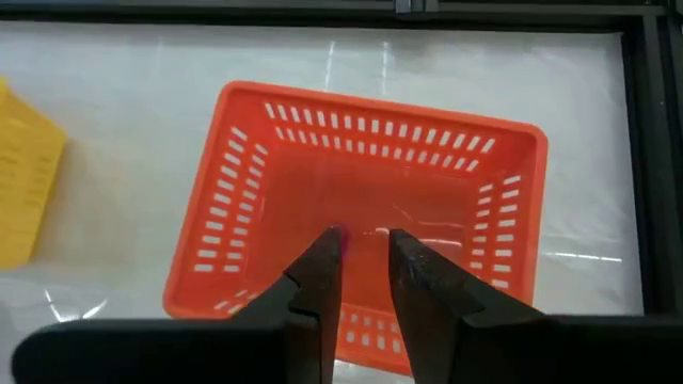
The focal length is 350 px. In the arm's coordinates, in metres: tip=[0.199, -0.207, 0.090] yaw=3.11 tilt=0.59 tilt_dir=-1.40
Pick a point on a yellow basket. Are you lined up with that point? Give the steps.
Yellow basket: at (32, 138)
Spot straight below the gripper: (378, 258)
Offset right in the image ≈ -0.199 m
Offset up in the image ≈ 0.068 m
Image right, in the arm's axes = (cos(yaw), sin(yaw)) = (cos(3.11), sin(3.11)) = (-1.000, 0.032)
Image up, in the arm's axes = (-sin(yaw), cos(yaw)) = (-0.032, -1.000)
Move = offset right × image right + offset up × image up = -0.199 × (-1.000, 0.032) + 0.068 × (-0.032, -1.000) = (0.197, -0.074) m
Goal = tip + move = (0.199, -0.207) + (0.197, -0.074) = (0.396, -0.281) m
Distance to move = √(0.197² + (-0.074)²) = 0.210 m
Lined up (within 0.02 m)? 0.210 ≥ 0.02, so no
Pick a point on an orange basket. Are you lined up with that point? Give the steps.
Orange basket: at (321, 159)
Spot straight below the gripper: (378, 258)
Offset right in the image ≈ -0.034 m
Offset up in the image ≈ 0.060 m
Image right, in the arm's axes = (cos(yaw), sin(yaw)) = (cos(3.11), sin(3.11)) = (-1.000, 0.032)
Image up, in the arm's axes = (-sin(yaw), cos(yaw)) = (-0.032, -1.000)
Move = offset right × image right + offset up × image up = -0.034 × (-1.000, 0.032) + 0.060 × (-0.032, -1.000) = (0.032, -0.061) m
Goal = tip + move = (0.199, -0.207) + (0.032, -0.061) = (0.231, -0.268) m
Distance to move = √(0.032² + (-0.061)²) = 0.069 m
Lined up (within 0.02 m)? 0.069 ≥ 0.02, so no
